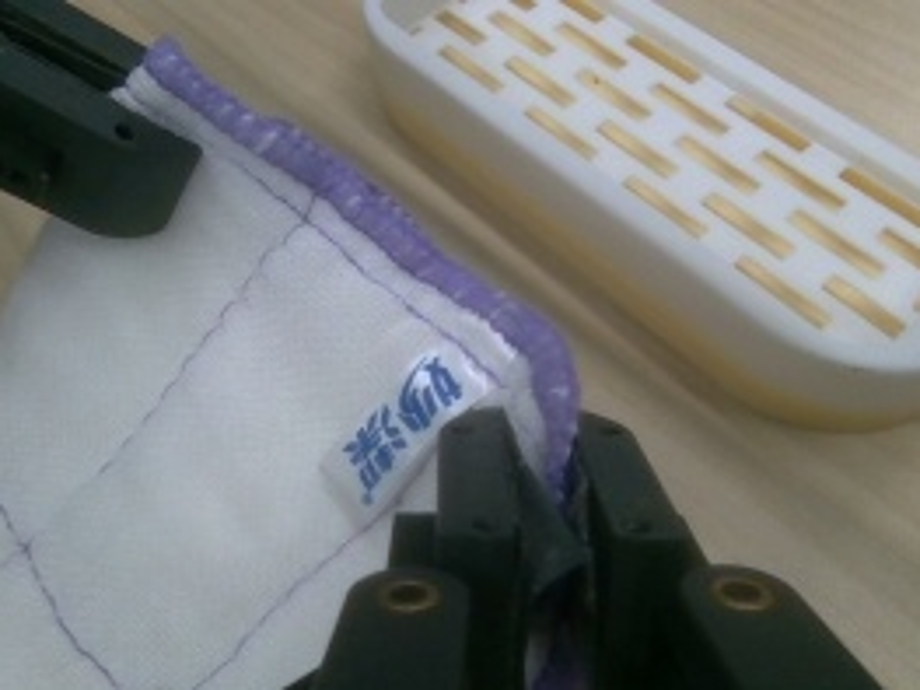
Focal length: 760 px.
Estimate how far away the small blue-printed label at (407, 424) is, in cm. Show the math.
Actual size: about 2.3 cm
Opposite edges: (348, 488), (465, 363)
Size in pixels = sqrt((465 - 348)^2 + (488 - 363)^2) = 171 px
Depth = focal length * actual size / size in pixels = 760 * 2.3 / 171 = 10.2 cm
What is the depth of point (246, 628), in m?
0.107
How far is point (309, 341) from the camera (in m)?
0.110
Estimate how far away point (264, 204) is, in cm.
11.4
